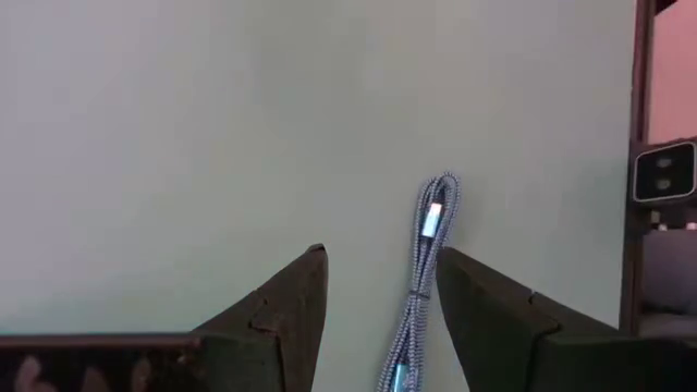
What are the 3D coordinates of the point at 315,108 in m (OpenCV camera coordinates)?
(-0.025, -0.062, 0.242)

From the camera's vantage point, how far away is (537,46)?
0.283 meters

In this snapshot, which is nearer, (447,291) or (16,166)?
(447,291)

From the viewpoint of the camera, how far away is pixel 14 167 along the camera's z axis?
8.09 inches

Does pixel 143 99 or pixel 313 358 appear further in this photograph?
pixel 143 99

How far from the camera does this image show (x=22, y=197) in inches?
8.02

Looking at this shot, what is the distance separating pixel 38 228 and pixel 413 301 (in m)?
0.228

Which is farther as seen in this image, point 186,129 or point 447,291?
point 186,129

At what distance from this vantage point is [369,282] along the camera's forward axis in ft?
0.753

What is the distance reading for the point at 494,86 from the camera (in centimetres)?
26.9

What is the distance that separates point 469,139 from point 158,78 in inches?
8.56

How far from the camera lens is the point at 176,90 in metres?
0.228

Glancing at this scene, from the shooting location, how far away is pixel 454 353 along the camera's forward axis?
9.12 inches

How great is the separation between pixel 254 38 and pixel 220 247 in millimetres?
144

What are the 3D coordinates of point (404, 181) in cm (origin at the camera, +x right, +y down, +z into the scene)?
(3.7, -1.2, 24.4)

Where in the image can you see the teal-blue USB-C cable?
(419, 284)

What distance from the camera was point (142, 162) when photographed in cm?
21.8

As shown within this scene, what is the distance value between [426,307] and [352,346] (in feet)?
0.173
